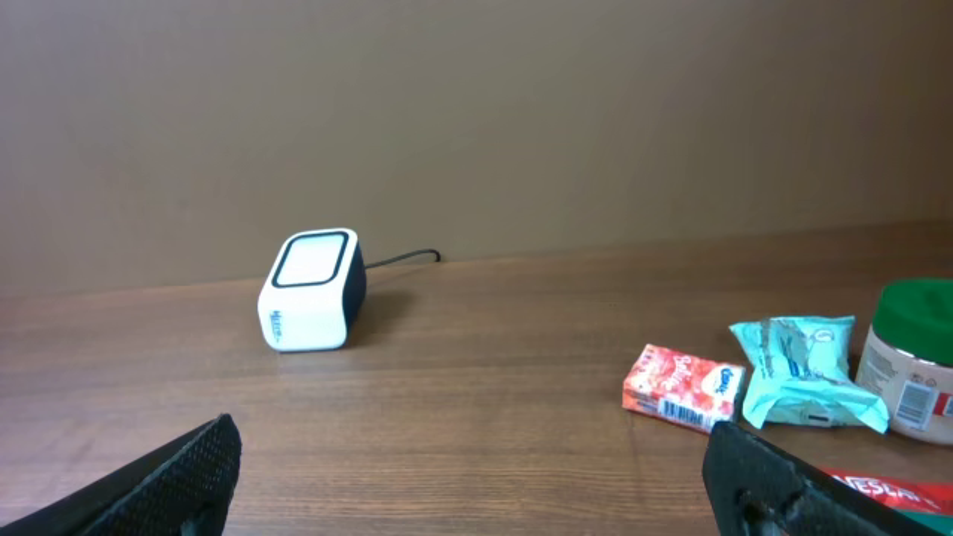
the jar at (904, 372) forward separation from the gripper tips along the gripper's pointing direction: 167 millimeters
the green packet at (801, 389) distance to camera: 304 millimeters
the boxy white scanner at (316, 285) forward distance from tips along the gripper's pointing direction: 359 millimeters
the boxy white scanner at (316, 285) left/right from fingers: left: 158 millimeters
